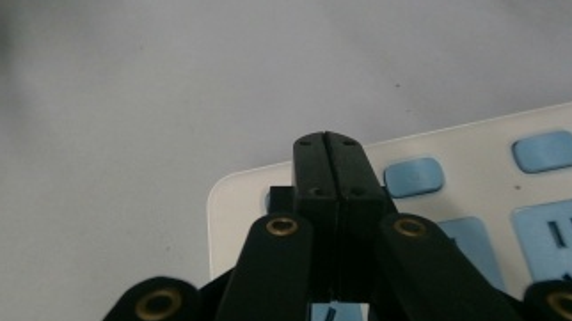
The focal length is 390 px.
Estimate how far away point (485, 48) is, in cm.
16.9
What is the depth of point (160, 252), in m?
0.172
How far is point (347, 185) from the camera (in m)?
0.080
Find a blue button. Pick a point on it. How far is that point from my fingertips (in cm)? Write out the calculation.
Where the fingertips would meet: at (314, 157), depth: about 11.2 cm
Blue button: at (414, 178), depth: about 12.7 cm
Forward = object depth - fingertip depth = 12.7 - 11.2 = 1.5 cm
Right of the fingertips: about 3.4 cm
Down from the fingertips: about 0.8 cm
Total distance = sqrt(forward^2 + right^2 + down^2) = sqrt(1.5^2 + 3.4^2 + 0.8^2) = 3.8 cm
